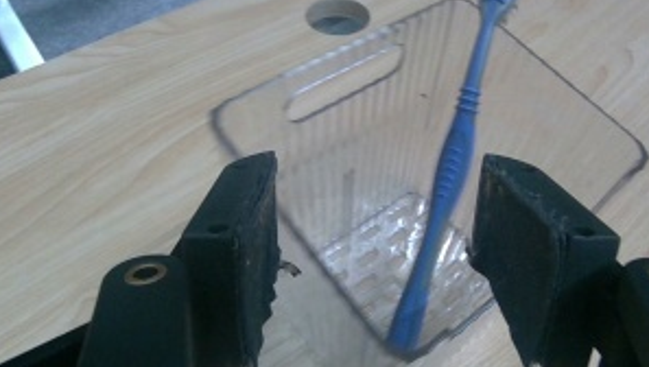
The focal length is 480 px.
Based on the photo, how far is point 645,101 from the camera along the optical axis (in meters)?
0.31

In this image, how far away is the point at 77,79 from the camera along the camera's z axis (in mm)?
321

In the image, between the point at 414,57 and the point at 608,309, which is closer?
the point at 608,309

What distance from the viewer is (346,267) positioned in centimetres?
23.8

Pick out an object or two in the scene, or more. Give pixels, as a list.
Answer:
- blue toothbrush [462, 134]
- clear plastic container [571, 112]

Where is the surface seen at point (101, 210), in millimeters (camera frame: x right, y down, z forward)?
(-120, 15, 258)

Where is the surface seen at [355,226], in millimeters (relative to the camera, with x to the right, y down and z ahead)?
(16, 22, 250)

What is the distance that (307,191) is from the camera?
7.89 inches

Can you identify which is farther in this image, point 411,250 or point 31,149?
point 31,149

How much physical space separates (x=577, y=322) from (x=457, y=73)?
0.481 feet

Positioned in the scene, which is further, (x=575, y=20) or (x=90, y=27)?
(x=90, y=27)

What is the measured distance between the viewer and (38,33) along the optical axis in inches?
51.11

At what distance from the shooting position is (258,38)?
0.35 metres

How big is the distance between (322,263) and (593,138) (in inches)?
4.20

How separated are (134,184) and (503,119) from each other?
0.20 meters

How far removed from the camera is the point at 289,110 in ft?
0.53

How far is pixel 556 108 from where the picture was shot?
166 mm

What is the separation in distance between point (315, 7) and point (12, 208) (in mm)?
251
